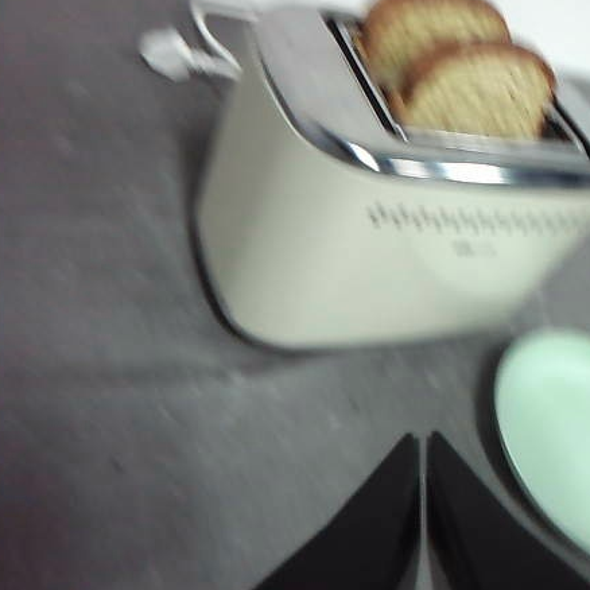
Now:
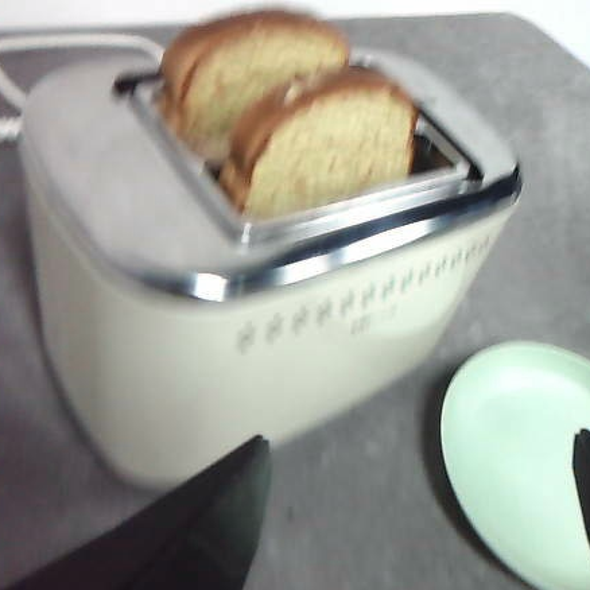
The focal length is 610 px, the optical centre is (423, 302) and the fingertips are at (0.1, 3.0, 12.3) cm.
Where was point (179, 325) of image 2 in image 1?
[336, 174]
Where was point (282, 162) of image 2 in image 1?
[438, 92]
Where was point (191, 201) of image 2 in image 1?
[366, 99]
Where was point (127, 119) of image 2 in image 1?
[331, 40]
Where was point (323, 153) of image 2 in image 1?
[471, 98]
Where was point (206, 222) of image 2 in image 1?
[373, 116]
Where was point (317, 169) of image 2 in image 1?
[463, 109]
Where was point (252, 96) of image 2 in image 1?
[427, 48]
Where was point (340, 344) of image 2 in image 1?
[443, 259]
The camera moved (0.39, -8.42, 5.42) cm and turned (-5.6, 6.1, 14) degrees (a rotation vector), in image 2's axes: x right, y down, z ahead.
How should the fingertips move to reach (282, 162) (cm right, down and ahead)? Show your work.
Same point in image 1: (438, 92)
Lens distortion: small
Corrected for the turn = (438, 92) rotated by (5.6, -6.1, -14) degrees = (312, 32)
Disparity in y = 32 - 162 = -130 px
Pixels from centre = 32 - 302 = -270 px
Depth = (focal length * move down - pixels from centre * move ahead) / disparity = (610 * (-8.42) - (-270) * 5.42) / (-130) = (-5136.2 - (-1463.4)) / (-130) = -3672.8 / (-130) = 28.3 cm
Right of the camera = (x - centre x) * depth / focal length = (282 - 423) * 28.3 / 610 = -6.5 cm
Down from the camera = (y - centre y) * depth / focal length = (162 - 302) * 28.3 / 610 = -6.5 cm
From the fingertips = (right, down, depth) - fingertips = (-6.5, -6.5, 28.3) - (0.1, 3.0, 12.3) = (-6.6, -9.5, 16.0) cm
Between the fingers? no
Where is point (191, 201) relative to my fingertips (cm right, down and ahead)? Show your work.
Same point in image 1: (366, 99)
Lens distortion: small
Corrected for the turn = (366, 99) rotated by (5.6, -6.1, -14) degrees = (239, 55)
Disparity in y = 55 - 201 = -146 px
Pixels from centre = 55 - 302 = -247 px
Depth = (focal length * move down - pixels from centre * move ahead) / disparity = (610 * (-8.42) - (-247) * 5.42) / (-146) = (-5136.2 - (-1338.74)) / (-146) = -3797.46 / (-146) = 26.0 cm
Right of the camera = (x - centre x) * depth / focal length = (191 - 423) * 26.0 / 610 = -9.9 cm
Down from the camera = (y - centre y) * depth / focal length = (201 - 302) * 26.0 / 610 = -4.3 cm
From the fingertips = (right, down, depth) - fingertips = (-9.9, -4.3, 26.0) - (0.1, 3.0, 12.3) = (-10.0, -7.3, 13.7) cm
Between the fingers? no
